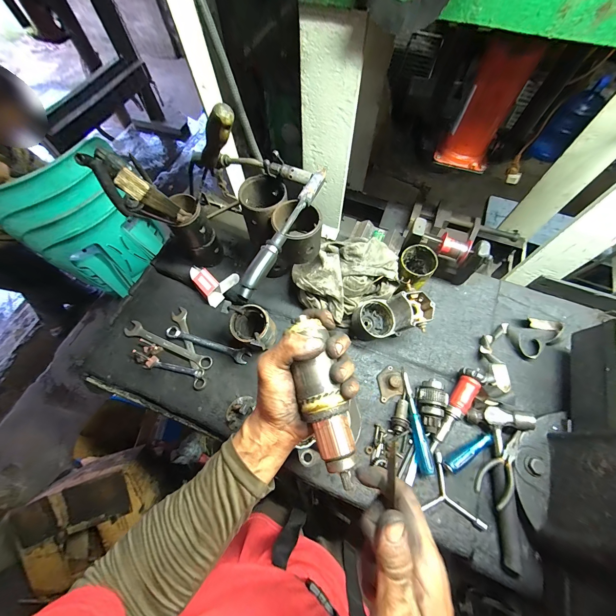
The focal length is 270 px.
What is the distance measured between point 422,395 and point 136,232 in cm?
121.7

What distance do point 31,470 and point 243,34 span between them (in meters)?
2.623

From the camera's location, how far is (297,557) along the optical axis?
1.427 ft

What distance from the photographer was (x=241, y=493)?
0.270 metres

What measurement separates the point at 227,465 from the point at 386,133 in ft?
8.951

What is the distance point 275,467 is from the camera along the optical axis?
283 millimetres

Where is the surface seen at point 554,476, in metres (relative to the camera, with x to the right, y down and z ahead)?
(0.422, 0.288, 0.470)

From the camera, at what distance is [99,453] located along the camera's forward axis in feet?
4.027

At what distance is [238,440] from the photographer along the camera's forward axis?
280 mm

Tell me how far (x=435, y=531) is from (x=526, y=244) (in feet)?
3.325

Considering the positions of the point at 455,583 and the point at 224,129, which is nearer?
the point at 224,129

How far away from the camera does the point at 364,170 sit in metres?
1.053

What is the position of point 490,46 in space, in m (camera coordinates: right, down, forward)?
(0.355, -0.508, 0.531)

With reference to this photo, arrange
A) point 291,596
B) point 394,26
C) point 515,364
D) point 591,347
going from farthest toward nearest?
point 515,364, point 591,347, point 394,26, point 291,596

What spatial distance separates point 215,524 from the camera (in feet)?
0.858

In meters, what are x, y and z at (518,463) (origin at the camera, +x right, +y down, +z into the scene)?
(0.374, 0.277, 0.486)

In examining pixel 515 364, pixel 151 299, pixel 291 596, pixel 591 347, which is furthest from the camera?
pixel 151 299

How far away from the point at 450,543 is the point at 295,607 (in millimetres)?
315

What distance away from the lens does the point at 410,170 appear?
2.253 metres

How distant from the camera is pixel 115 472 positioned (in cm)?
97.7

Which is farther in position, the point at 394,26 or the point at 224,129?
the point at 394,26

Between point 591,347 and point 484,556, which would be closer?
point 484,556

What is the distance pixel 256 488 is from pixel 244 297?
0.814ft
